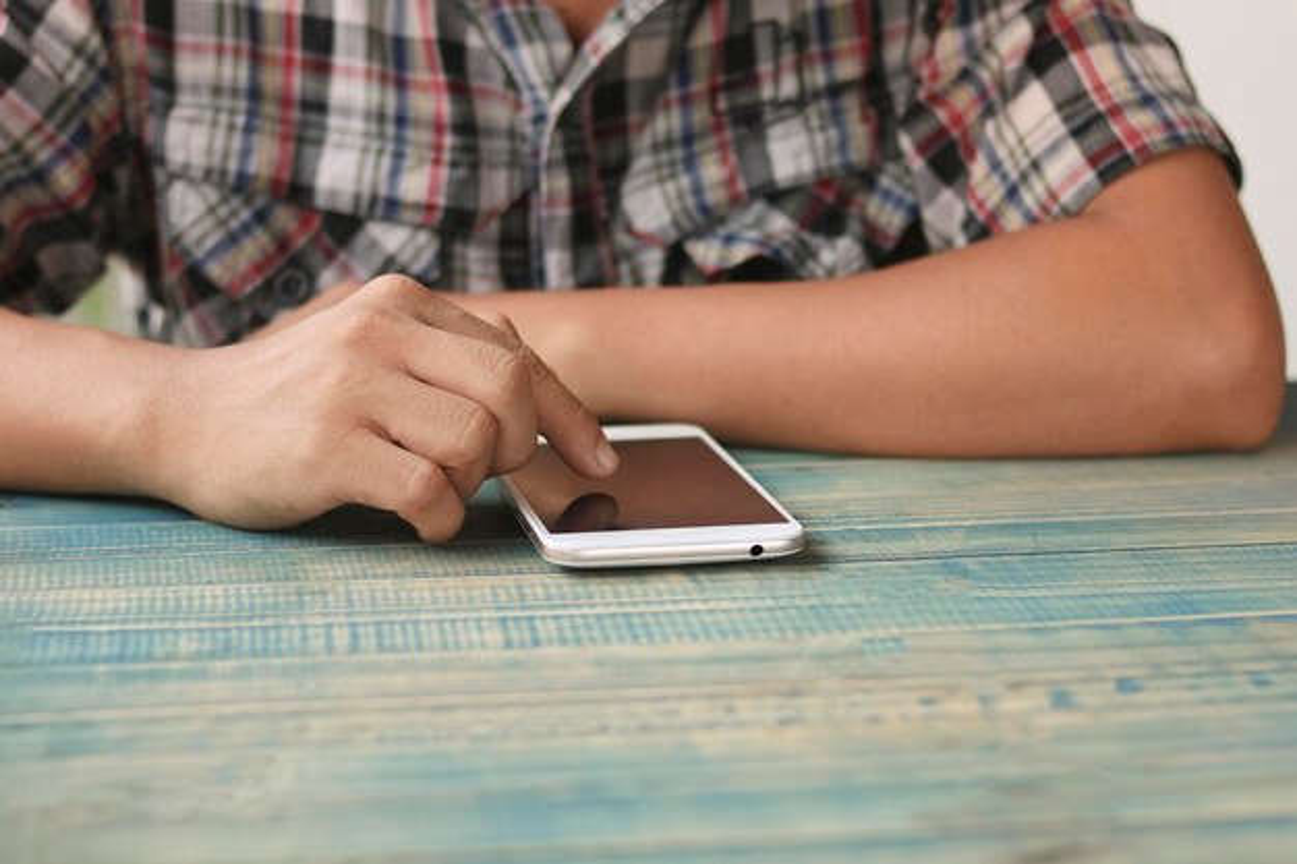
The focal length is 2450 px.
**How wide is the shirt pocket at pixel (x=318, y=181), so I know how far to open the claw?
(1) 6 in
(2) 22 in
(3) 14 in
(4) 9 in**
1

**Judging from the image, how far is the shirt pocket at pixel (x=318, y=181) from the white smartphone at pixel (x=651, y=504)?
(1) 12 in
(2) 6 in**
1

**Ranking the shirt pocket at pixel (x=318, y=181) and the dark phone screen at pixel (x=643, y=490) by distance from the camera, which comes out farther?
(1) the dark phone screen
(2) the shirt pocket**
2

